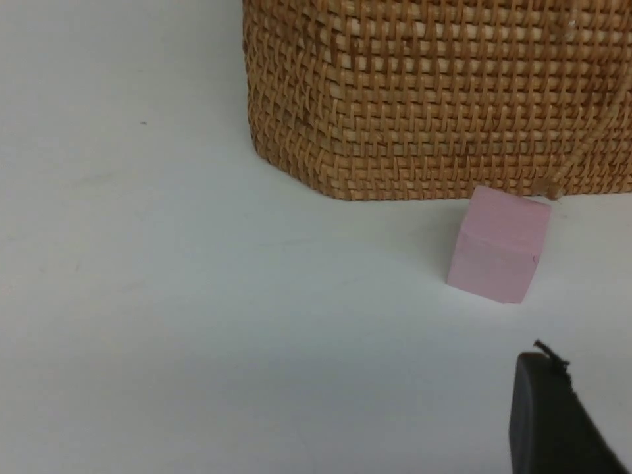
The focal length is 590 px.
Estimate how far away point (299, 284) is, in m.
0.263
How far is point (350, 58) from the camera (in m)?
0.246
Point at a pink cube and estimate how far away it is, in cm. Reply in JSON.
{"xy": [504, 222], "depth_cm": 25.2}
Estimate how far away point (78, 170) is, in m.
0.301
